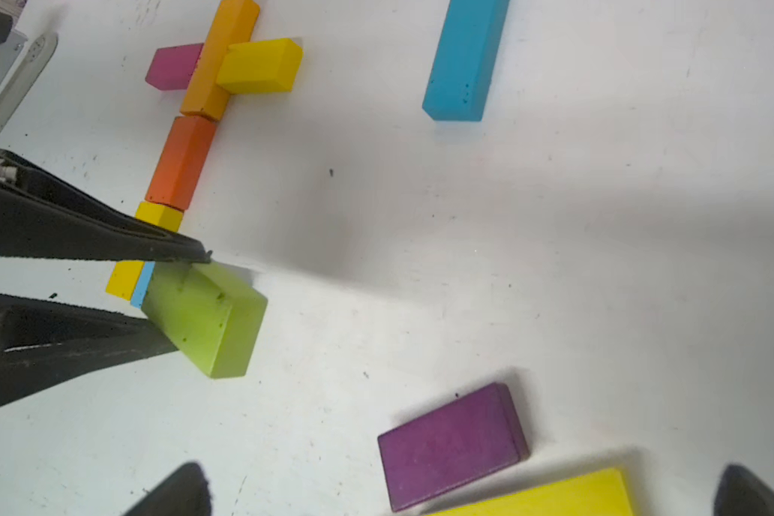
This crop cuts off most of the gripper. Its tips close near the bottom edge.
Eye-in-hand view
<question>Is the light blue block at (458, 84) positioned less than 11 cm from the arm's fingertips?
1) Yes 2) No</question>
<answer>2)</answer>
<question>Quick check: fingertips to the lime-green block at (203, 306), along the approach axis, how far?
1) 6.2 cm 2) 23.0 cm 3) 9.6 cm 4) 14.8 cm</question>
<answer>3)</answer>
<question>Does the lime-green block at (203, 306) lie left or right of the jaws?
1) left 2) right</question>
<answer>1)</answer>
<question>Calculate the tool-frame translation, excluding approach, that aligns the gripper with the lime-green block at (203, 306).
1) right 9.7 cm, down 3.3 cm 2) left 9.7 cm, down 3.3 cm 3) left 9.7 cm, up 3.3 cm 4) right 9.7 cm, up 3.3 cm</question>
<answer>2)</answer>
